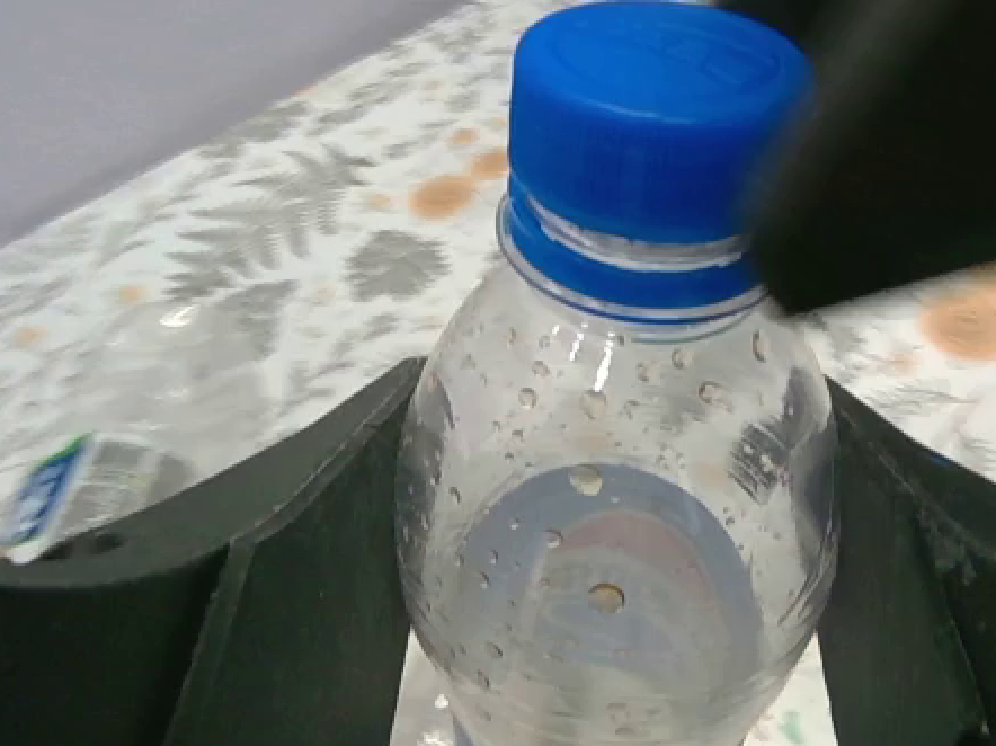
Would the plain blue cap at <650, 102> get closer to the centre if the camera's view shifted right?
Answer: yes
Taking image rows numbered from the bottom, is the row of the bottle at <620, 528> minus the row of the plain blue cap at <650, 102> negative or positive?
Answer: negative
